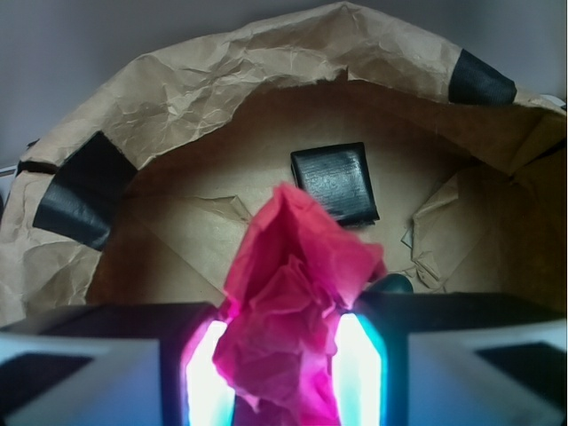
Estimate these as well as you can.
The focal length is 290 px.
What's the z-distance of the surface at column 54, row 201 from the camera?
(a) 0.101 metres (b) 0.062 metres
Answer: (a)
I'd like the distance from the camera to the surface at column 220, row 185.
(a) 0.195 metres (b) 0.090 metres
Answer: (a)
How far does the brown paper bag at pixel column 177, row 90 lie from the point of view of this shot?
(a) 0.116 metres (b) 0.066 metres
Answer: (a)
depth check: the surface at column 25, row 232 vs the surface at column 492, row 40, which is farther
(a) the surface at column 25, row 232 (b) the surface at column 492, row 40
Answer: (b)
Looking at this photo, what's the depth of the surface at column 124, row 269?
(a) 0.352 metres (b) 0.107 metres (c) 0.194 metres (d) 0.059 metres
Answer: (c)
Let me check the distance from the surface at column 492, row 40 to the brown paper bag at pixel column 177, row 90.
(a) 0.225 metres (b) 0.362 metres
Answer: (a)
